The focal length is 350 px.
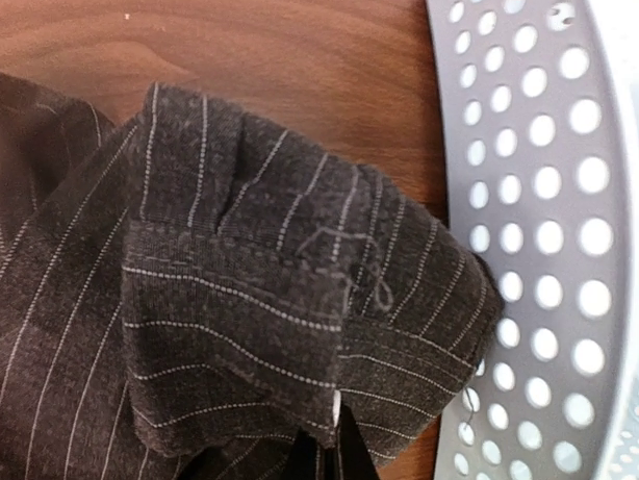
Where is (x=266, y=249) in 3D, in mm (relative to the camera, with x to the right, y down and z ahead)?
(-11, 2, 73)

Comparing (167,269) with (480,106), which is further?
(480,106)

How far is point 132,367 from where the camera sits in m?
0.07

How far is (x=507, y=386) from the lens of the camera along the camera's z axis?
9.5 centimetres

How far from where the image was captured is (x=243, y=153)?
7.5 centimetres

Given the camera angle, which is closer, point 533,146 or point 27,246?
point 27,246

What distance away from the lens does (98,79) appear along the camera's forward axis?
3.85 inches

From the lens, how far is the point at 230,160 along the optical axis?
7.3 centimetres

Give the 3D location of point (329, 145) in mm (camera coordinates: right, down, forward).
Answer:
(3, -33, 122)

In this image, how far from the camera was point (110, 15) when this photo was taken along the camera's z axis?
97 millimetres

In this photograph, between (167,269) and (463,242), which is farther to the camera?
(463,242)

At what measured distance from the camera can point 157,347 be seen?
0.07m

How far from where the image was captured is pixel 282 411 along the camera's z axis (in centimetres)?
7.7

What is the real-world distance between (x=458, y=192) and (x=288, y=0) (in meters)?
0.10

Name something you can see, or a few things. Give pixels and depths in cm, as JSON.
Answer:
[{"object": "bunched cuff", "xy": [244, 299], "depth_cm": 7.0}]

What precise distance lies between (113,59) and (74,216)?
0.224 feet

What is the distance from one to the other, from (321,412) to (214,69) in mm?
111

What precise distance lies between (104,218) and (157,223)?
17mm
